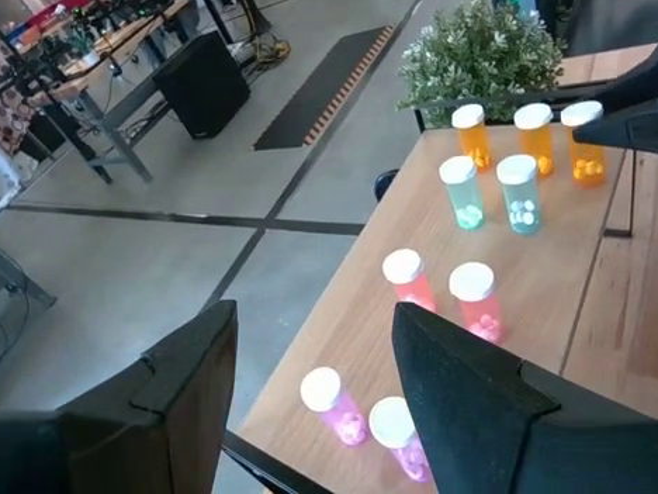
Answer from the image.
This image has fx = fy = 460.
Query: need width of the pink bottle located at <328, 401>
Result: 2.2 centimeters
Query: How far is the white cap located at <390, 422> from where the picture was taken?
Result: 24.5 centimeters
